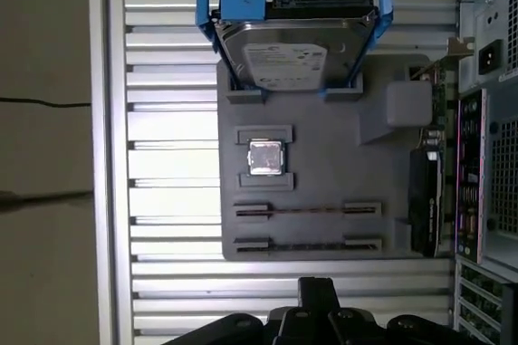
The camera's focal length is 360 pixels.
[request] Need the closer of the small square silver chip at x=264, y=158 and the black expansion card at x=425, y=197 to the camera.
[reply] The black expansion card is nearer the lens.
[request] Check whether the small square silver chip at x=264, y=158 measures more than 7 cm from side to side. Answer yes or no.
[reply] No
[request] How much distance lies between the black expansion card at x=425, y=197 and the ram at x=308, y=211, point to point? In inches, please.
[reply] The distance is about 4.5 in.
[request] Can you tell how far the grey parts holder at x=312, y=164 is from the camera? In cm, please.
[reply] It's about 36.2 cm away.
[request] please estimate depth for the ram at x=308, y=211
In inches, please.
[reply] The depth is 14.3 in.
